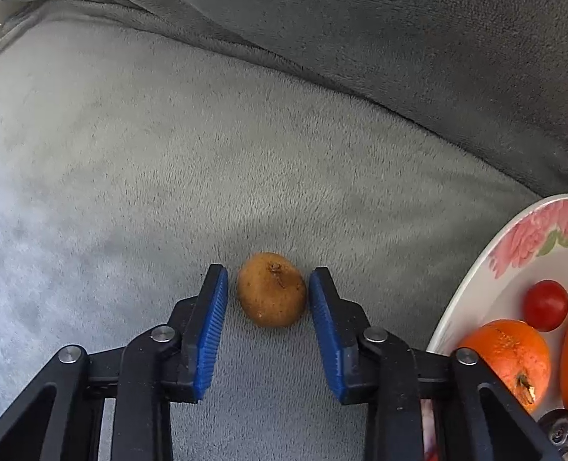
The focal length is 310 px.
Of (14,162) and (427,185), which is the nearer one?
(427,185)

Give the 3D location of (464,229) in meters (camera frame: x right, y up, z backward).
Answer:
(0.085, -0.002, -0.130)

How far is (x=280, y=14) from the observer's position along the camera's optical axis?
11.4 centimetres

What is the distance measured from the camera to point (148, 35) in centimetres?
17.0

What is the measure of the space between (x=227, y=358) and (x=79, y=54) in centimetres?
23.6

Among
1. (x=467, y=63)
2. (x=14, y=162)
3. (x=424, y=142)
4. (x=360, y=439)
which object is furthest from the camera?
(x=14, y=162)

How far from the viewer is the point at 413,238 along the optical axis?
131 millimetres

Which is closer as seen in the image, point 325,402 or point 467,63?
point 467,63

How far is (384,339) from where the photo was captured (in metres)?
0.079

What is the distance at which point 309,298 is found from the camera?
0.124m

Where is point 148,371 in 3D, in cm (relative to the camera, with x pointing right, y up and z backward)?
(-3.1, -3.4, -6.3)

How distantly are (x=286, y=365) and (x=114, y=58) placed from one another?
0.216m

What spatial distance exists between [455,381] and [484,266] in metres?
0.052

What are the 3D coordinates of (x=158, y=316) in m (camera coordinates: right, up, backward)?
(-0.057, -0.041, -0.132)

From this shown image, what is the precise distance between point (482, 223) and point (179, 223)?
0.478 feet

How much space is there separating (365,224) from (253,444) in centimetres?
11.2

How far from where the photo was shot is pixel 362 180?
0.453 ft

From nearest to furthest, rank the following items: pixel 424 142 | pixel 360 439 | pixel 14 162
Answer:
pixel 360 439 < pixel 424 142 < pixel 14 162

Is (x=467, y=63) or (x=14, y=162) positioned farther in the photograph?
(x=14, y=162)

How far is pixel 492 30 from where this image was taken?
0.227ft

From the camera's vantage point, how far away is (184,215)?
0.464ft

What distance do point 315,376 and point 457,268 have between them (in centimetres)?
7.9

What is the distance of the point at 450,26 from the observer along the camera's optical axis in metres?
0.077
